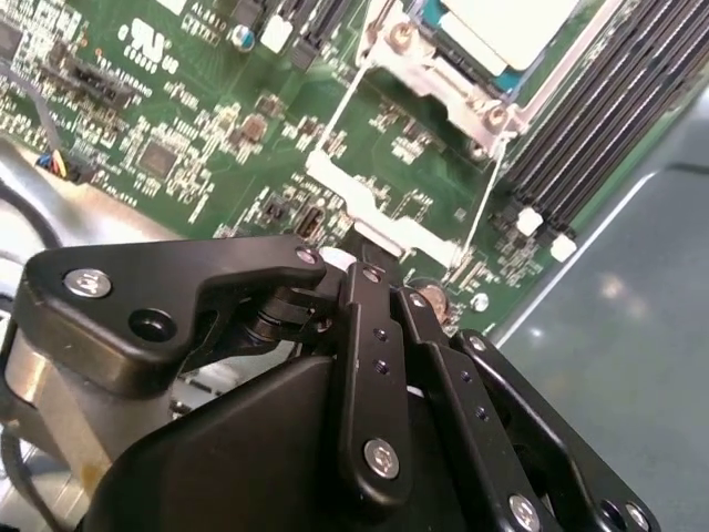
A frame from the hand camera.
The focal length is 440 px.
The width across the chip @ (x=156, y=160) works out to 11 millimetres.
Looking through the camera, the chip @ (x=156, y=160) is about 161 millimetres away.
